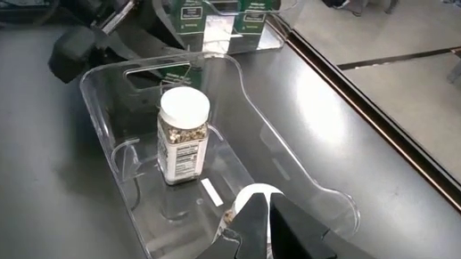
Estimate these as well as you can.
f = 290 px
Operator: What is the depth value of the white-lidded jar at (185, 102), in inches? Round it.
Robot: It's 11 in away.
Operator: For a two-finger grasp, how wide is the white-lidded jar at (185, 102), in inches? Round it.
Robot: Close to 2 in.
